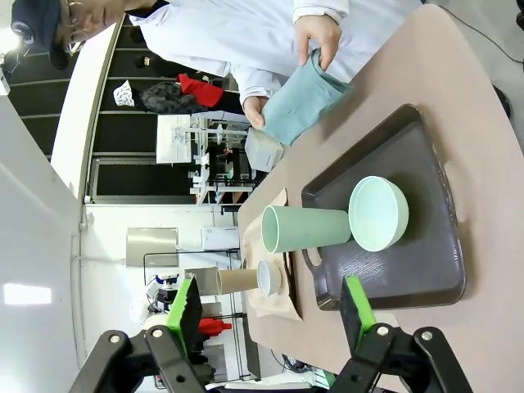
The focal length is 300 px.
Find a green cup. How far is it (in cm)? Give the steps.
Position in the image: (303, 228)
Edges: (306, 208), (306, 248)
Size in pixels = 248 - 208 = 40 px
Actual size ~ 7.1 cm
Depth = focal length * actual size / size in pixels = 300 * 7.1 / 40 = 53.2 cm
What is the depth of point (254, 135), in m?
2.939
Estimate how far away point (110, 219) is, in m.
4.252
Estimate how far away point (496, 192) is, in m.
0.281
